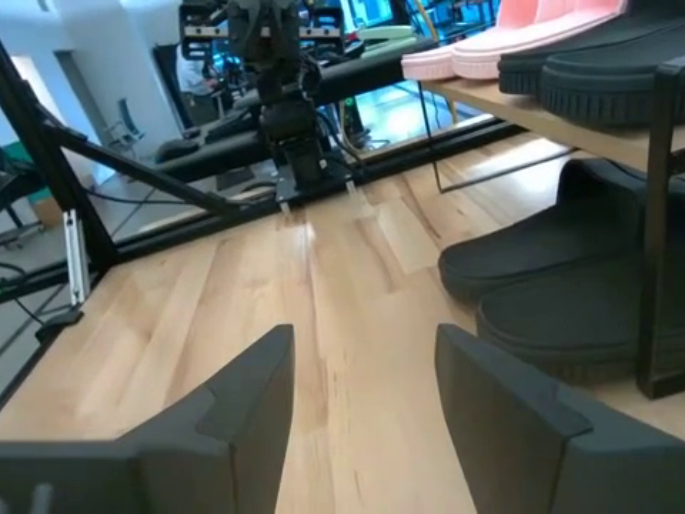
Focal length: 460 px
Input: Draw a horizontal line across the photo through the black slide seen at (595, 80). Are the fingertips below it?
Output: Yes
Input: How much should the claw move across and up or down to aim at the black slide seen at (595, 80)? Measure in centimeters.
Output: Right by 10.8 centimetres; up by 5.9 centimetres
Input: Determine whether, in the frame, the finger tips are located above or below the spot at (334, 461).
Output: Above
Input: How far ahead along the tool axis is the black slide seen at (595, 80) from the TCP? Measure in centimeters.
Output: About 12.1 centimetres
